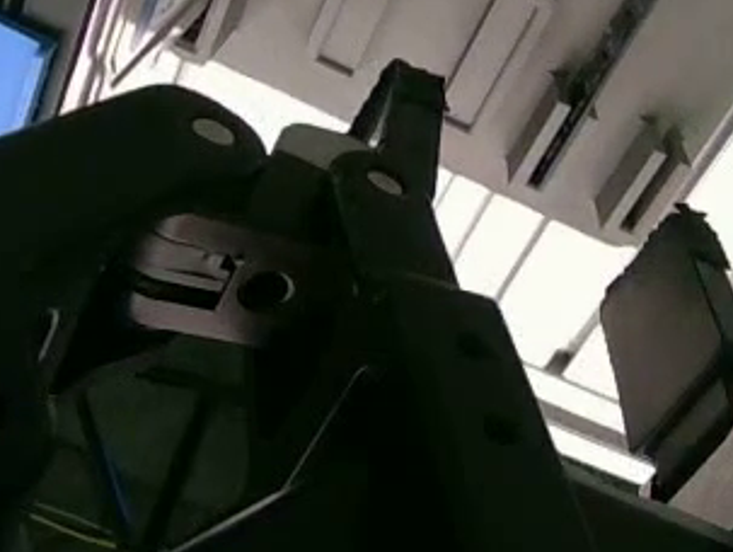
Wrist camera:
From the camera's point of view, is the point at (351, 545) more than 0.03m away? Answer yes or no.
yes
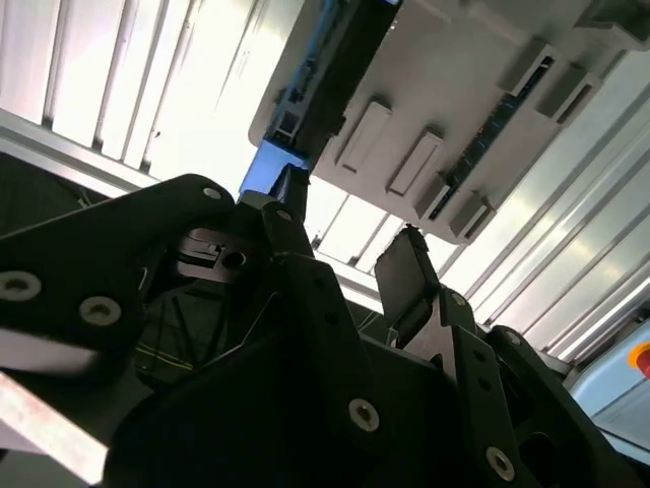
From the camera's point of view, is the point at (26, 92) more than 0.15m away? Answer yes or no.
yes
